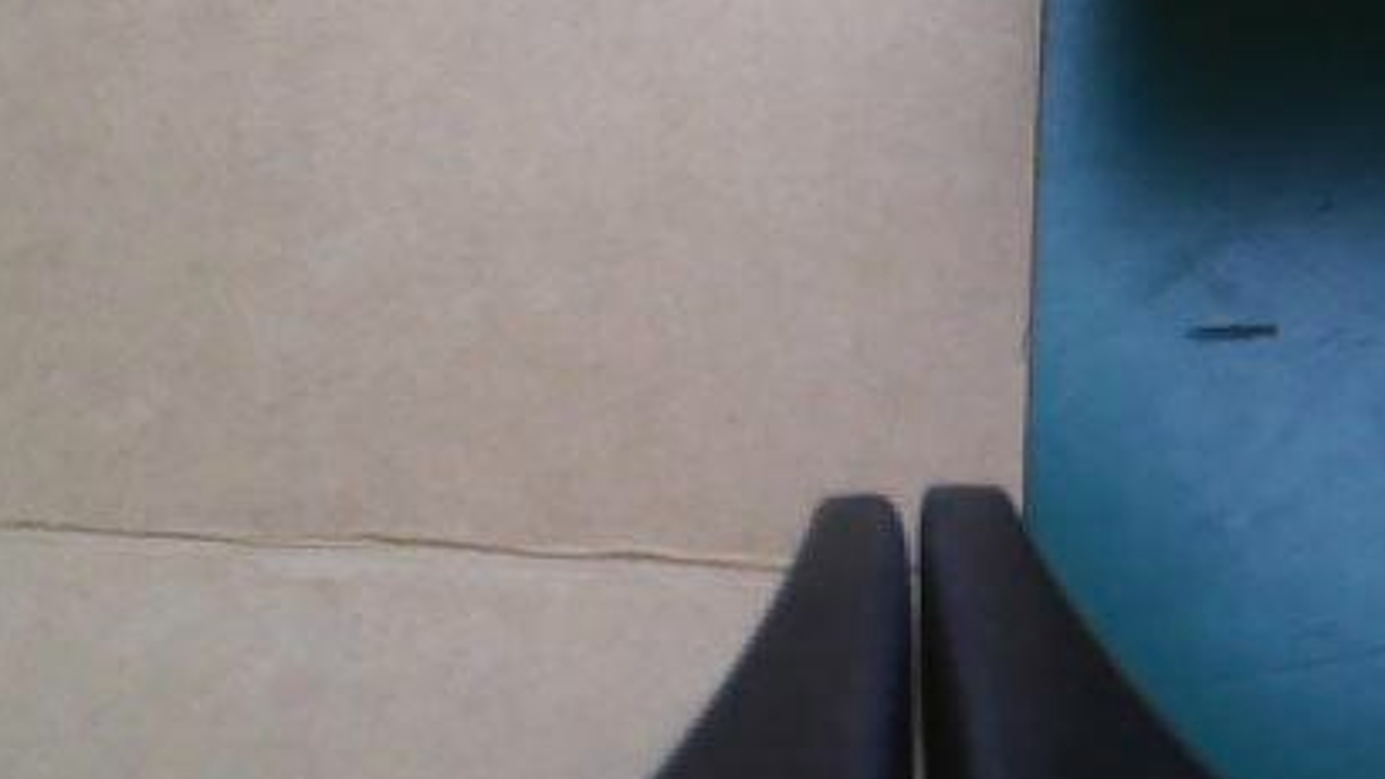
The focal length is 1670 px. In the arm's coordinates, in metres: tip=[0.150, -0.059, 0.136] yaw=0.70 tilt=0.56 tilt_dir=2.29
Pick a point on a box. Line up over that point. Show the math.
Box: pixel (435, 127)
Where the gripper would land: (915, 579)
Error right in the image ≈ -0.056 m
Error up in the image ≈ 0.053 m
Image right, in the arm's axes = (cos(yaw), sin(yaw)) = (cos(0.70), sin(0.70)) = (0.765, 0.644)
Image up, in the arm's axes = (-sin(yaw), cos(yaw)) = (-0.644, 0.765)
Move = error right * image right + error up * image up = -0.056 * (0.765, 0.644) + 0.053 * (-0.644, 0.765) = (-0.077, 0.004) m
New position = tip + move = (0.150, -0.059) + (-0.077, 0.004) = (0.073, -0.055) m
Length of the move = sqrt((-0.077)^2 + 0.004^2) = 0.077 m
Lined up before moving (within 0.02 m)? 0.077 >= 0.02, so no
